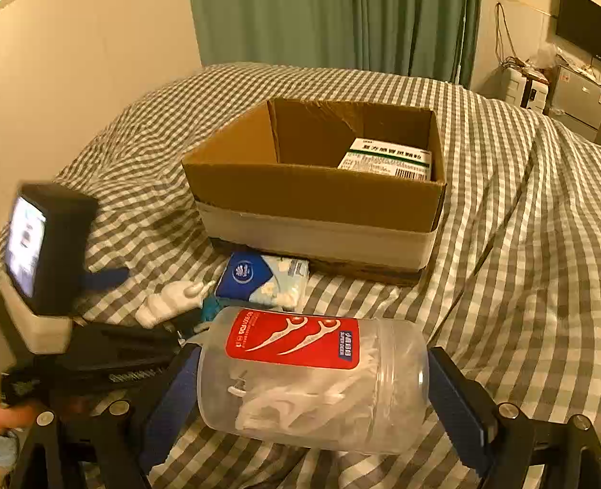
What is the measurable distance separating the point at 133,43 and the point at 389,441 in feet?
3.075

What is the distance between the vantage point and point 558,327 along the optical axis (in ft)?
0.425

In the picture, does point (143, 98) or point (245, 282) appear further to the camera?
point (143, 98)

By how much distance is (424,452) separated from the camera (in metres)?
0.120

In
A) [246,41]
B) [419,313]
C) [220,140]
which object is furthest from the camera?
[246,41]

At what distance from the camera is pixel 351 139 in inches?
14.17

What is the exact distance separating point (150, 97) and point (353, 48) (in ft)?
6.384

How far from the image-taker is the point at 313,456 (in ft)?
0.525

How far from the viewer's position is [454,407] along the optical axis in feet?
0.247

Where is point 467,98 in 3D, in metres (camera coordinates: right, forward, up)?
(0.365, 0.523, 0.334)

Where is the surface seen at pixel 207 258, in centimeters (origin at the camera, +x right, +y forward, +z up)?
(-10.2, 31.2, -1.4)

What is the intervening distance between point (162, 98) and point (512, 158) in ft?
2.365

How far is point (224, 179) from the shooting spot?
233 mm

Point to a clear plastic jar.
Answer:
[315,385]

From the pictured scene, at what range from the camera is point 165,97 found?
22.89 inches

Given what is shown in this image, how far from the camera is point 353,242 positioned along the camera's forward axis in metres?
0.234

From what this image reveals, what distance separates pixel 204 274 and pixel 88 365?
17.6 centimetres

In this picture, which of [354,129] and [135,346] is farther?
[354,129]
